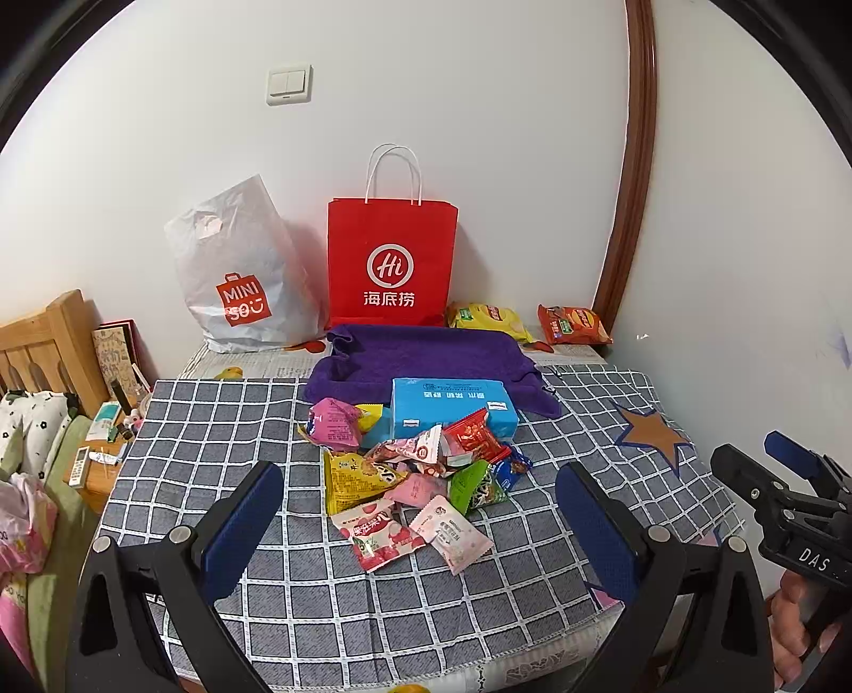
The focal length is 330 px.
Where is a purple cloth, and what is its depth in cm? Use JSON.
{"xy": [362, 367], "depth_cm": 55.8}
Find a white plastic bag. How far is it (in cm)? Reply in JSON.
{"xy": [240, 273], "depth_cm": 48.1}
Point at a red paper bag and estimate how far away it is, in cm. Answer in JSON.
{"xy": [388, 249], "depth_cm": 55.7}
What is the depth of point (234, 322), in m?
0.531
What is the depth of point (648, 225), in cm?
60.5
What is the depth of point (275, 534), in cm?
27.9
